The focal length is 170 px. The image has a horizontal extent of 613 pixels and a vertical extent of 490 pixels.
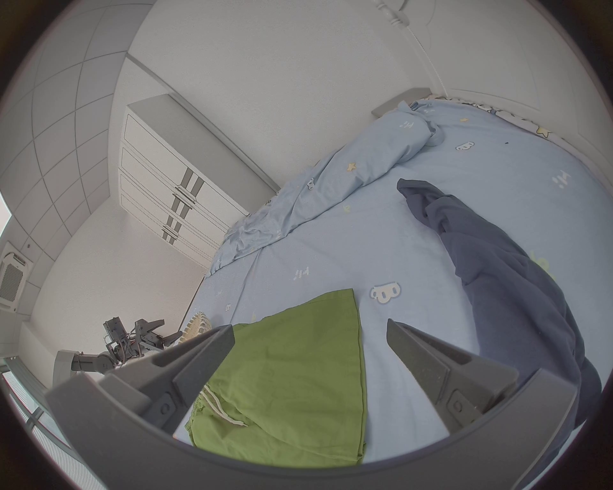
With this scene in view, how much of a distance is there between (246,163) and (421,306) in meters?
1.771

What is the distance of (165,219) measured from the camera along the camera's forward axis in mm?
1582

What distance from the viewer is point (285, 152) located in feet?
4.581

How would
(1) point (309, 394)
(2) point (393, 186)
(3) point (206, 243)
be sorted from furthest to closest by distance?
1. (3) point (206, 243)
2. (2) point (393, 186)
3. (1) point (309, 394)

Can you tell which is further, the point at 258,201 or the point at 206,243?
the point at 206,243

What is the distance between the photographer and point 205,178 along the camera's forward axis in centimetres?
113.3

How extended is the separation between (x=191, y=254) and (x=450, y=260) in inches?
102.55

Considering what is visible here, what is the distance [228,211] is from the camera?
136.9cm

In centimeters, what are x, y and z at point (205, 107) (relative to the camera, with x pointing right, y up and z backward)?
(-93.4, 128.0, -109.6)

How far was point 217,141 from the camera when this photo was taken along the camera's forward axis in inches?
51.78

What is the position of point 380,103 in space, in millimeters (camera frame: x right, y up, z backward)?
(566, 1080, -944)

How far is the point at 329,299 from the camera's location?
0.959 feet

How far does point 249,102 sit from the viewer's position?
1080mm

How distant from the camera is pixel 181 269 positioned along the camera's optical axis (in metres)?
2.156

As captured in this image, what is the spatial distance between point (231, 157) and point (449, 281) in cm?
175.8

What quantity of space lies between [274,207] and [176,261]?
7.489 ft

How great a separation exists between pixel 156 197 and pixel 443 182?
2170 mm

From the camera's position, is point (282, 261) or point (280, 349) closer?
point (280, 349)

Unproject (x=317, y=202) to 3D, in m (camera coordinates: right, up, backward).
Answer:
(0.038, 0.146, -0.552)

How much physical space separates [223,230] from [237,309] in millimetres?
1242

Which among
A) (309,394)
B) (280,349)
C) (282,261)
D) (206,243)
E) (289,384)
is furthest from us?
(206,243)

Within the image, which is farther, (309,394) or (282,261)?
(282,261)

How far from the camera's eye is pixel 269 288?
0.487 metres
